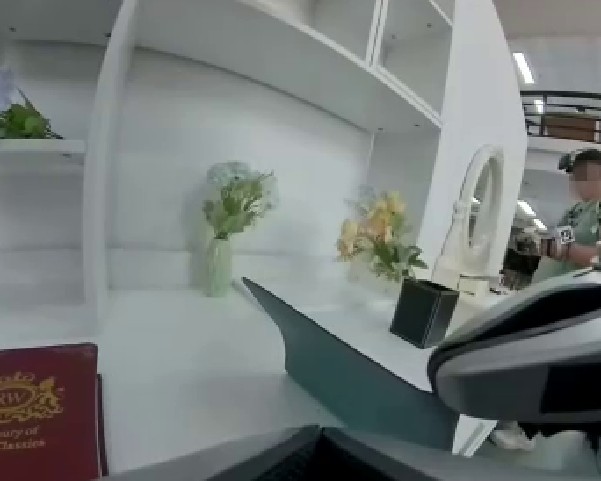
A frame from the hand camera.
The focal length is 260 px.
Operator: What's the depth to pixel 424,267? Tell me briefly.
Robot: The camera sees pixel 424,267 at a depth of 16.8 in.
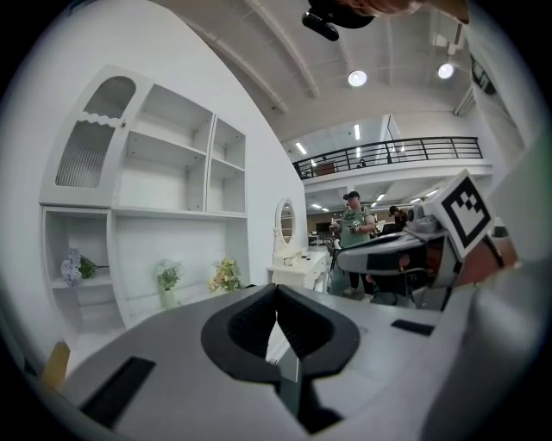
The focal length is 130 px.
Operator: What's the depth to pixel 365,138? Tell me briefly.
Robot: The camera sees pixel 365,138 at a depth of 169.2 in.
